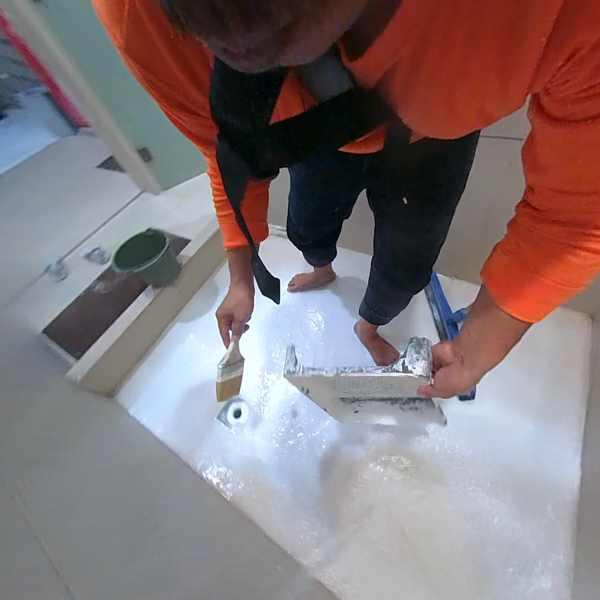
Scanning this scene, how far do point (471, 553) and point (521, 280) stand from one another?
79.6cm

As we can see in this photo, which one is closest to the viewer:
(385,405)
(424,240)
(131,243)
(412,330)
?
(424,240)

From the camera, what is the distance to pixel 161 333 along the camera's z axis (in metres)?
1.24

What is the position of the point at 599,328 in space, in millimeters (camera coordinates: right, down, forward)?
(997, 94, 852)

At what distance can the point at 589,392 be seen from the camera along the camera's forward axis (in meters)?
0.81

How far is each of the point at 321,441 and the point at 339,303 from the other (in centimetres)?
55.6

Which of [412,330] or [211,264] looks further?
[211,264]

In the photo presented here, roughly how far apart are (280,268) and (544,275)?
41.17 inches

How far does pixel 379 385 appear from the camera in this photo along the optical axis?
559 millimetres

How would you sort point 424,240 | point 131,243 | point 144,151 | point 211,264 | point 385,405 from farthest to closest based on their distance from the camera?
1. point 144,151
2. point 211,264
3. point 131,243
4. point 385,405
5. point 424,240

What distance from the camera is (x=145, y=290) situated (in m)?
1.18

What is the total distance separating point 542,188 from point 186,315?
4.407 feet

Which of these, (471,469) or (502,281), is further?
(471,469)

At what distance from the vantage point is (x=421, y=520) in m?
0.72

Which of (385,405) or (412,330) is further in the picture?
(412,330)

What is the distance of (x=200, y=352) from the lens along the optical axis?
122.2 cm

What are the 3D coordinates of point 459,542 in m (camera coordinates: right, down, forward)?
(0.424, 0.647, 0.682)

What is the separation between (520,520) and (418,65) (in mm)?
1051

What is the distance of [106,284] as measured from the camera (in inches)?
64.93

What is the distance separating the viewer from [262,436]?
930 mm

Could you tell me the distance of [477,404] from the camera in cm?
84.7

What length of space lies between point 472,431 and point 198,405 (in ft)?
3.30

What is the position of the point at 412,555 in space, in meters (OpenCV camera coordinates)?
(0.299, 0.677, 0.679)
